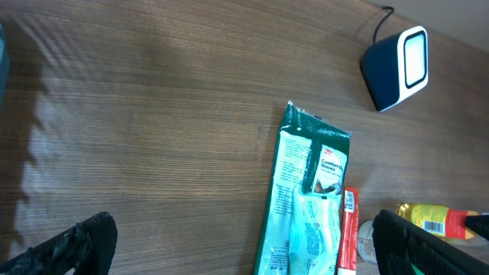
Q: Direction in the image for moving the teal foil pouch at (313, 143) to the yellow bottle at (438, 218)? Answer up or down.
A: down
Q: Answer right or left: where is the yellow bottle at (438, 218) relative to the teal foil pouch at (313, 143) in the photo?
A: right
